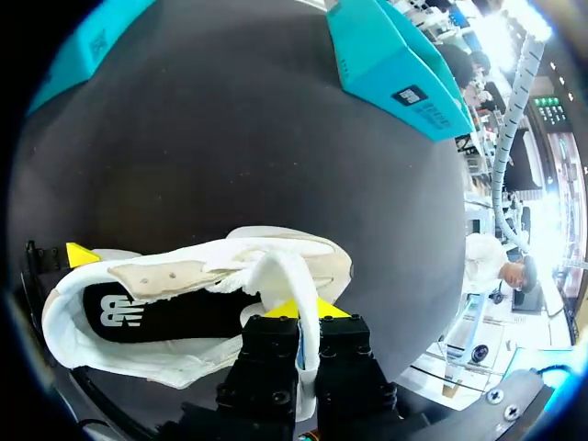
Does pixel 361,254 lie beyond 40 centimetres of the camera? No.
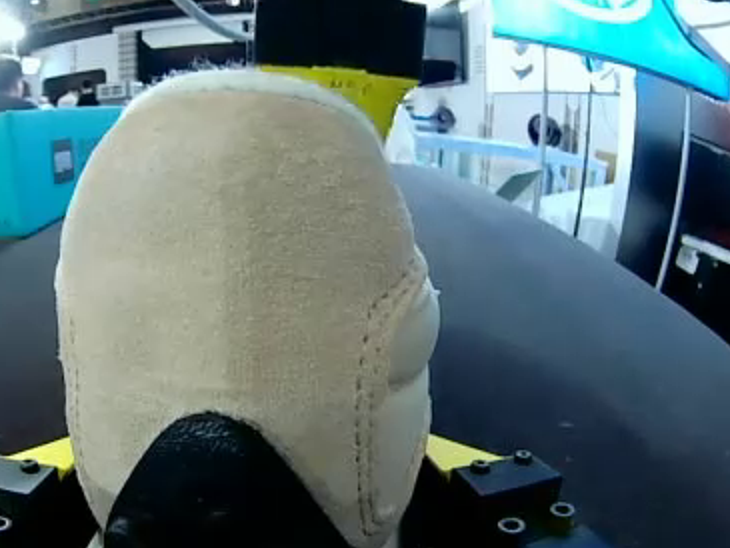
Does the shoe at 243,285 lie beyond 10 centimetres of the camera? No.
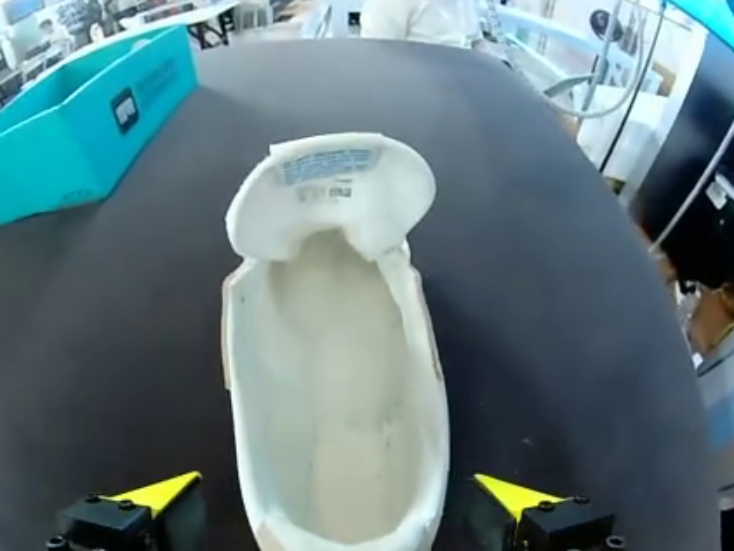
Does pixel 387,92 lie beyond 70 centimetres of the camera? No.
